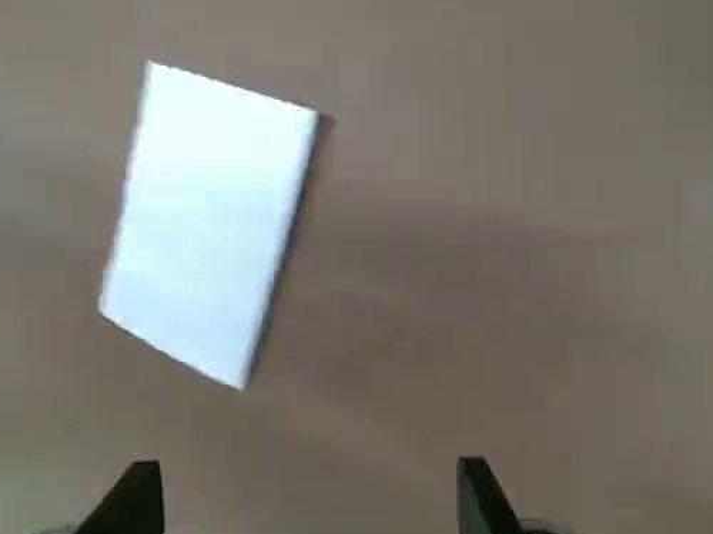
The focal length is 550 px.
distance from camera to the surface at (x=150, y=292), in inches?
17.5 inches
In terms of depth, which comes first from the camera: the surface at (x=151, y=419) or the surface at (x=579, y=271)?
the surface at (x=579, y=271)
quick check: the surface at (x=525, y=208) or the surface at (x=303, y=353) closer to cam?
the surface at (x=525, y=208)
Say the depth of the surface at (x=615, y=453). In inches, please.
12.1 inches
